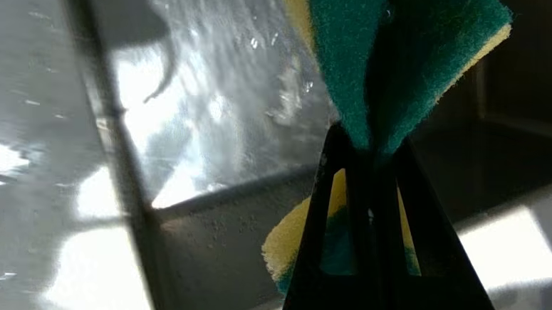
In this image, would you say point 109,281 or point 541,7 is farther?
point 541,7

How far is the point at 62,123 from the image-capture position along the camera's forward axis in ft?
0.836

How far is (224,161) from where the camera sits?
0.519 m

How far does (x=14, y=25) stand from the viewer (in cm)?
23.9

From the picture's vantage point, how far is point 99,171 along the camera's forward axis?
266mm

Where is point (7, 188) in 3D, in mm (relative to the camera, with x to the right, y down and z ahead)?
(-136, 17, 251)

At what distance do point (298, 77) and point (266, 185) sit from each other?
0.130m

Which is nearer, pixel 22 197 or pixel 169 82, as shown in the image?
pixel 22 197

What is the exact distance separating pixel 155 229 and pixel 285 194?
139mm

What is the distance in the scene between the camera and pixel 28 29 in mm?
241

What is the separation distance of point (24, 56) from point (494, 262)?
1.259 feet

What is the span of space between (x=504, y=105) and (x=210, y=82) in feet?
1.285

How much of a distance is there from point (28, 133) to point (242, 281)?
190 millimetres

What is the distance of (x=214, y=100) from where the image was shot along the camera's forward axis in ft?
1.651

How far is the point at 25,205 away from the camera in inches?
10.06

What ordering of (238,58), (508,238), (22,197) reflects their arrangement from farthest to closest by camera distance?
(238,58) > (508,238) > (22,197)

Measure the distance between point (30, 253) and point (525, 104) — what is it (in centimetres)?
56.1

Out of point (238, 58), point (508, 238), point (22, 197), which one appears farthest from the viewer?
point (238, 58)

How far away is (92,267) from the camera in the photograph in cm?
27.4

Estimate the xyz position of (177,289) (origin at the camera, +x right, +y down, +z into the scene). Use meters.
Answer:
(-0.076, 0.105, 0.374)

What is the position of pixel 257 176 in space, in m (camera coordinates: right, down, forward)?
(-0.020, 0.024, 0.535)

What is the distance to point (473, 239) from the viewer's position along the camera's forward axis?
1.260 feet

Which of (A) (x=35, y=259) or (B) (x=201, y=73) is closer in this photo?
(A) (x=35, y=259)
